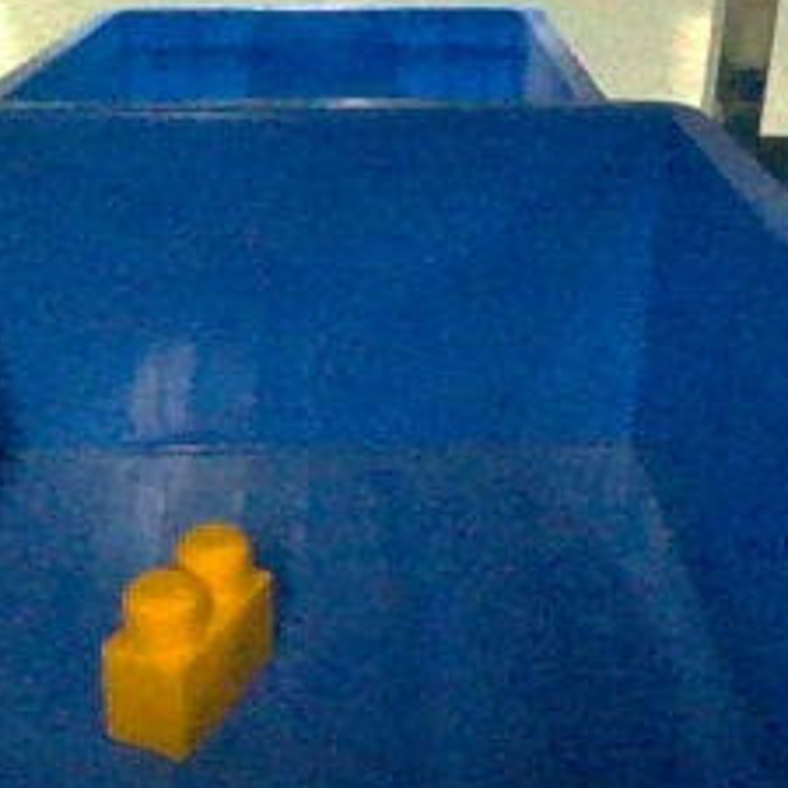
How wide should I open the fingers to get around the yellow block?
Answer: 0.076 m
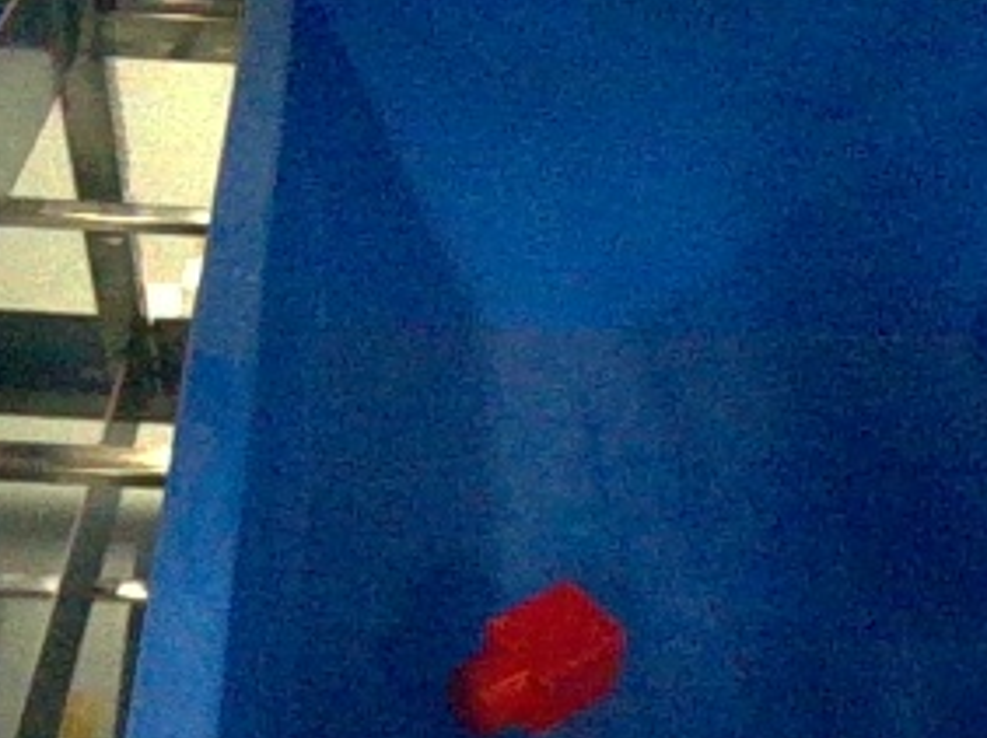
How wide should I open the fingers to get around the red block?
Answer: 0.044 m
